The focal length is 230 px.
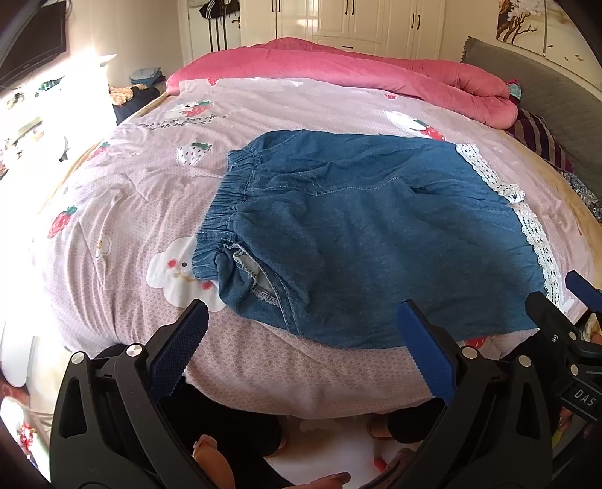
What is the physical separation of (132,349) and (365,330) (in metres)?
0.15

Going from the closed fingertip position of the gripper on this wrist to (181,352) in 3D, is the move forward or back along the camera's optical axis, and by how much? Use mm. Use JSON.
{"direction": "back", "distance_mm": 53}

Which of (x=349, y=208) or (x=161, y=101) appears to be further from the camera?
(x=161, y=101)

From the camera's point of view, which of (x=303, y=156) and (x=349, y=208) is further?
(x=303, y=156)

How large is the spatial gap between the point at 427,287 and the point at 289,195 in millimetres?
165

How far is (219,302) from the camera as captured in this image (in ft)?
0.62

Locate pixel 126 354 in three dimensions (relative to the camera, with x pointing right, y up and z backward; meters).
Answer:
(-0.064, -0.042, -0.059)

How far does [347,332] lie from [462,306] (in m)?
0.12

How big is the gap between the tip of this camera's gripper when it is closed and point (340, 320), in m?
0.05

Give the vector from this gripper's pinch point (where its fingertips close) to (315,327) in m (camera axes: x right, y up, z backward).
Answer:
(0.011, -0.029, -0.030)

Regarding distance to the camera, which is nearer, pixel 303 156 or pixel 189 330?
pixel 189 330

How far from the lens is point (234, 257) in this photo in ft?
0.61

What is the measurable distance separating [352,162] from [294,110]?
0.864 ft

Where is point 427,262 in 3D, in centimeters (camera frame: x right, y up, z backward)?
(12.0, -2.1, -19.5)

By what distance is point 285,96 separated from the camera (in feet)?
1.72

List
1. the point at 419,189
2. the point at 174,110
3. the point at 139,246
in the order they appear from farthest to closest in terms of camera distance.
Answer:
the point at 174,110 → the point at 419,189 → the point at 139,246

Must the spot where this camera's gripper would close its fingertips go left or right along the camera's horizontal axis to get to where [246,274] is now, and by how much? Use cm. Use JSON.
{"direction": "left", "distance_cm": 4.3}

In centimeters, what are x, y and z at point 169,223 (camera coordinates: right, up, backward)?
(-15.0, 1.9, -23.6)

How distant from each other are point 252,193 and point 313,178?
0.258ft

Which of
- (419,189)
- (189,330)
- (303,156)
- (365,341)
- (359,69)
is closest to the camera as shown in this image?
(189,330)

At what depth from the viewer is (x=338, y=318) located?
0.541 ft

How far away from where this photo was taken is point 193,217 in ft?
0.80

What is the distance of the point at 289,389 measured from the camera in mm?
167

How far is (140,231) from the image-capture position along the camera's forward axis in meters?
0.23

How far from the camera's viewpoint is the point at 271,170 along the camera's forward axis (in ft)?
0.91

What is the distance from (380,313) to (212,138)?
0.39 m

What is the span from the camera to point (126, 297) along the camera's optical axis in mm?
185
